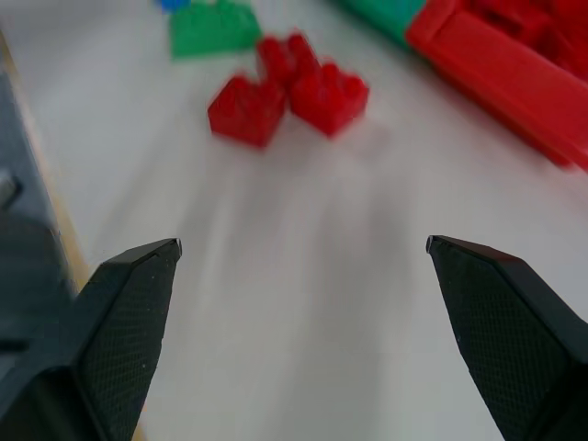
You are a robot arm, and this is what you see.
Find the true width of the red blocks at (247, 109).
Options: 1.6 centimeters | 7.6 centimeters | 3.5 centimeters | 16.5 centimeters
3.5 centimeters
